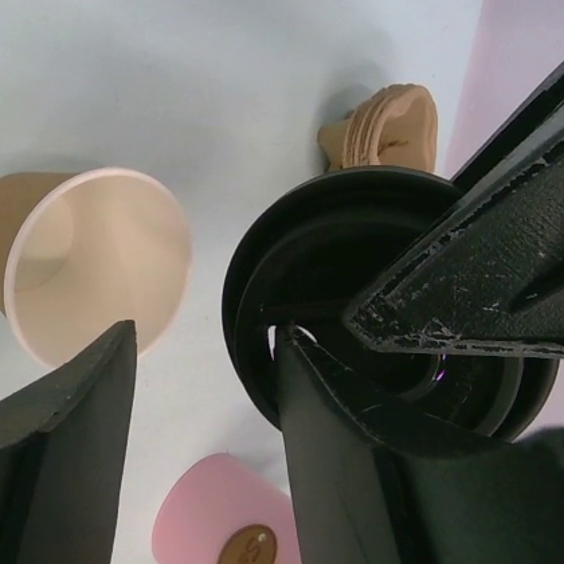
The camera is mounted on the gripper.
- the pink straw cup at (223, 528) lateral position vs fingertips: 1.3 centimetres right
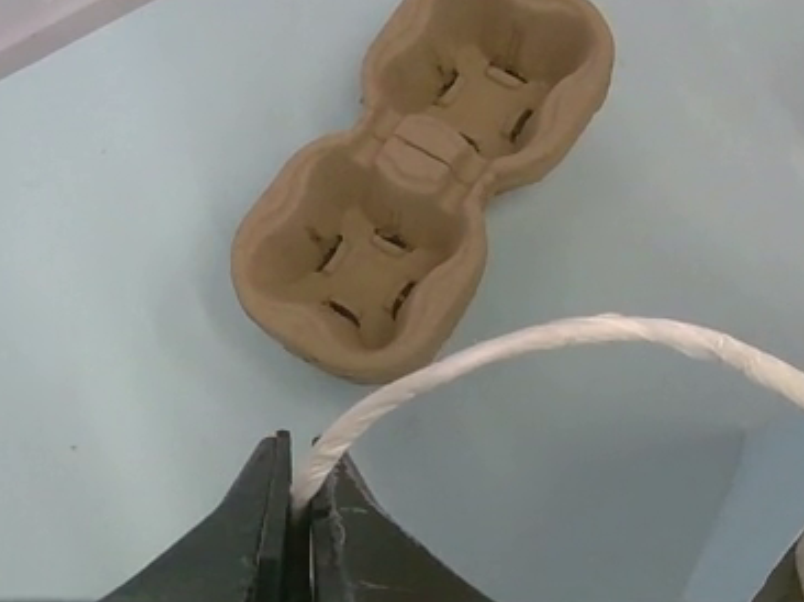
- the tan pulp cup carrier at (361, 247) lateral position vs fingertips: 2.9 centimetres right
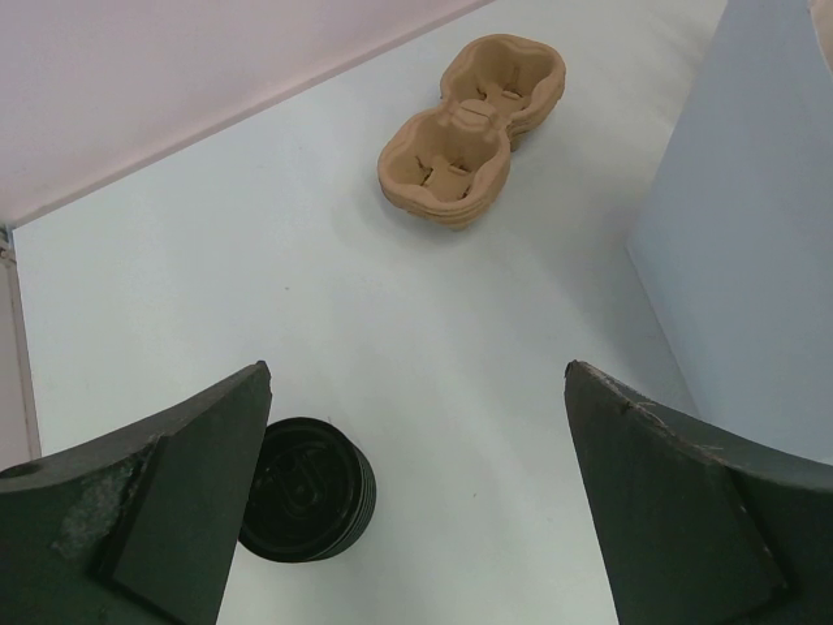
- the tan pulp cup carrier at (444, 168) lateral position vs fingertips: 2.5 centimetres right
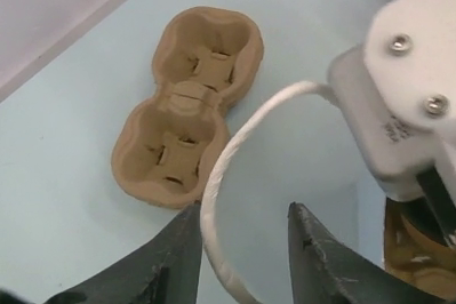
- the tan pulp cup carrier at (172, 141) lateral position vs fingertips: 7.8 centimetres left
